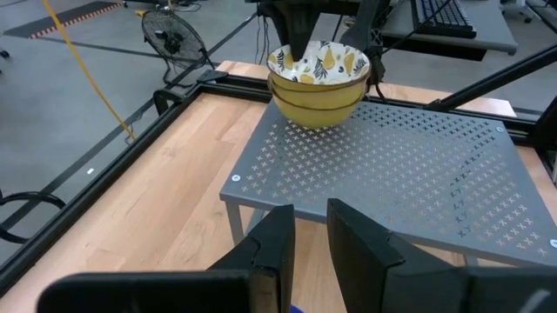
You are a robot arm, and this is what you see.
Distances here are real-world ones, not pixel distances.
range pixel (223, 130) to pixel (334, 192)	35.7 cm
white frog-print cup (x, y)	not in the image
patterned bowl pixel	(318, 74)
